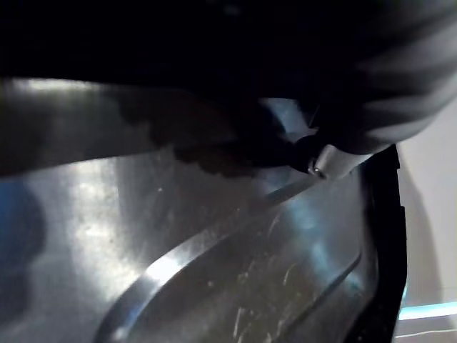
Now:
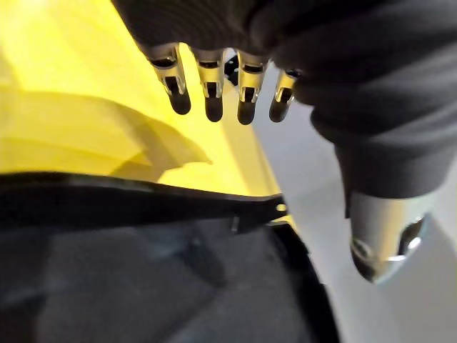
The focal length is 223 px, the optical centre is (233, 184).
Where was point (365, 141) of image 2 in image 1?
on the gripper
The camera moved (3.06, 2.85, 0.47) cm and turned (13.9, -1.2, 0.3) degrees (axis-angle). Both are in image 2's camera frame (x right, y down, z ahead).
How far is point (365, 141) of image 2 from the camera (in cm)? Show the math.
Match in image 1: it moves with the camera, so can't triangulate
Depth by eye ≈ 6.7 cm
